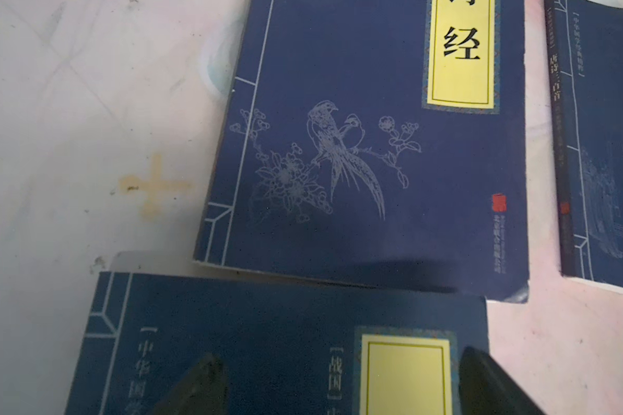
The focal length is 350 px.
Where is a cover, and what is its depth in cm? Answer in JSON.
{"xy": [369, 174], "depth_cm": 14.8}
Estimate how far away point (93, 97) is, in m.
0.132
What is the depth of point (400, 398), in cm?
11.5
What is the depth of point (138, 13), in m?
0.146
